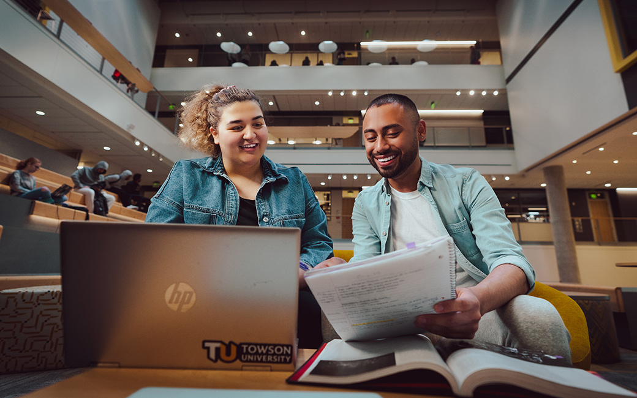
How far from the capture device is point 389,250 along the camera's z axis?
1400 millimetres

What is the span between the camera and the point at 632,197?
11320 mm

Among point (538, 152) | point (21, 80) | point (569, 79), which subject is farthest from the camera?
point (538, 152)

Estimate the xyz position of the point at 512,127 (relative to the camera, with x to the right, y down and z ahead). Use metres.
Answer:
(5.80, -2.15, 9.24)

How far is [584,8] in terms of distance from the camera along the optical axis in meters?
6.27

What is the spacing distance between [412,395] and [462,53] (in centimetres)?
1198

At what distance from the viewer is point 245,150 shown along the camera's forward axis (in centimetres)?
131

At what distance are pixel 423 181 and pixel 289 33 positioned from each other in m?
12.3

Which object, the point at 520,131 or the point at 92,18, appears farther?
the point at 520,131

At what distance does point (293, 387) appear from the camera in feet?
1.62

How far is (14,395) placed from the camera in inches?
44.8

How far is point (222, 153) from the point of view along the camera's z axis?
4.58ft

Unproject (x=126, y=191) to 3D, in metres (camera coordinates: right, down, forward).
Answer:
(-4.96, -0.18, 7.99)

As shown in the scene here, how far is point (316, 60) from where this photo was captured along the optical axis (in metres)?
10.9

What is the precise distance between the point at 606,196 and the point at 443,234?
1449 cm

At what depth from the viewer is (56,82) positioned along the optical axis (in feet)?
18.6

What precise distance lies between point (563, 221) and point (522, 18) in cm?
579

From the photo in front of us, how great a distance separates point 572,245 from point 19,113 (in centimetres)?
1330

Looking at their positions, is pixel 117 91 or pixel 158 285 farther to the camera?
pixel 117 91

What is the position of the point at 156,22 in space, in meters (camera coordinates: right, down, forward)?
(-5.67, -6.16, 10.82)

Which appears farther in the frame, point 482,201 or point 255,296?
point 482,201

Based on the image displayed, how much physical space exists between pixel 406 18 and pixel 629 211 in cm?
1078

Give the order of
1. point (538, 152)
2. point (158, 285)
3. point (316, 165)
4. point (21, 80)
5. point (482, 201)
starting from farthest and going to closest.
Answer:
1. point (316, 165)
2. point (538, 152)
3. point (21, 80)
4. point (482, 201)
5. point (158, 285)
